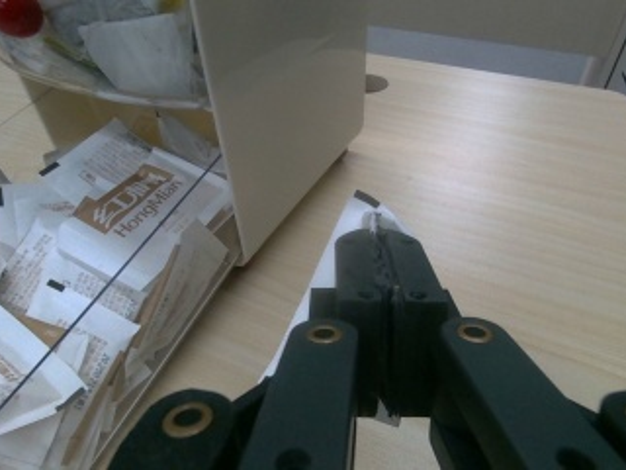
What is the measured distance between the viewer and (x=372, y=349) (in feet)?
0.259

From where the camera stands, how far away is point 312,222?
26.8 centimetres

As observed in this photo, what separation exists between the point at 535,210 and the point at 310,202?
5.77 inches

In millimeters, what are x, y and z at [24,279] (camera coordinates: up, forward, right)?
(-18, 183, -120)

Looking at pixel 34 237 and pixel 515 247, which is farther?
pixel 515 247

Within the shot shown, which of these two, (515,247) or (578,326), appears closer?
(578,326)

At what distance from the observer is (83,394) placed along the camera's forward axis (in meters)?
0.155

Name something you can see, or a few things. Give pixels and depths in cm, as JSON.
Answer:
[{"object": "box wall", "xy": [280, 108], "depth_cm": 20.2}]

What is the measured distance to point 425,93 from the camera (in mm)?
399

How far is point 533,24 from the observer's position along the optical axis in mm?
1259

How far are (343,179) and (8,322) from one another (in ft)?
0.674

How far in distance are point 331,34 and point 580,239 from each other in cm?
18.7

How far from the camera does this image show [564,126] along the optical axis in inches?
13.62

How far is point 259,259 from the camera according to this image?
24.7 centimetres

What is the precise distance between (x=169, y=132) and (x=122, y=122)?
0.035 meters

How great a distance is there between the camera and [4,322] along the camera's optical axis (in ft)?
0.541

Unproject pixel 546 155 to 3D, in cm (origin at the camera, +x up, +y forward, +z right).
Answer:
(6.0, 31.4, 17.8)

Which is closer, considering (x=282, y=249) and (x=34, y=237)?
(x=34, y=237)
